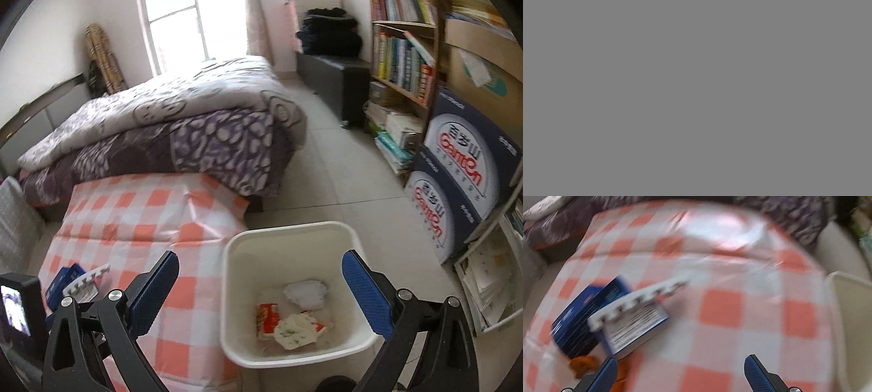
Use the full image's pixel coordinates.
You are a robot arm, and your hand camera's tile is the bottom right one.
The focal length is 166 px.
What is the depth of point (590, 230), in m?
0.463
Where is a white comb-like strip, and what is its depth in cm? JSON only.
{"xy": [636, 302], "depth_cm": 20.9}
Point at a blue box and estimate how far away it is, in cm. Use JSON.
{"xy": [582, 321], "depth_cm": 21.0}
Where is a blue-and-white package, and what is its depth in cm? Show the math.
Position in the image: (634, 329)
Edges: (623, 313), (643, 343)
Size in pixels = √((643 − 623)² + (343 − 313)²) = 36 px
Actual size ≈ 4.8 cm
Depth = focal length × actual size / size in pixels = 166 × 4.8 / 36 = 22.1 cm
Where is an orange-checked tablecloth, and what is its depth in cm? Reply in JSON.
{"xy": [720, 323], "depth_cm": 20.4}
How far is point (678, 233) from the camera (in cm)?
30.0
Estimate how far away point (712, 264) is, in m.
0.251
